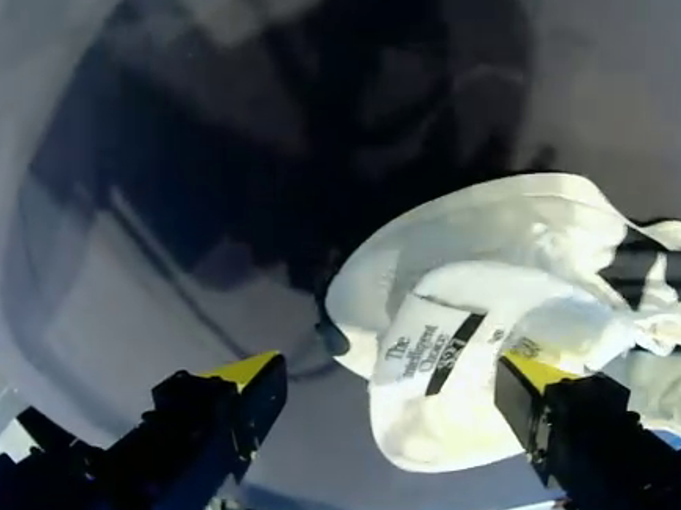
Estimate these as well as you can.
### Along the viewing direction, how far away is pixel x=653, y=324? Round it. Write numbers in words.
Three inches.

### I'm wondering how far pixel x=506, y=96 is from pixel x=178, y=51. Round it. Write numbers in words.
Seven inches.

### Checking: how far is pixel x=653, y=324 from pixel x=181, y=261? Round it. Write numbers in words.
Nine inches.

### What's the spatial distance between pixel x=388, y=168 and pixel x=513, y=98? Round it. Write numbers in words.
Three inches.

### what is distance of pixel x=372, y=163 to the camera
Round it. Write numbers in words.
Six inches.

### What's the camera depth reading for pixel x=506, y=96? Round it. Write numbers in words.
Five inches.

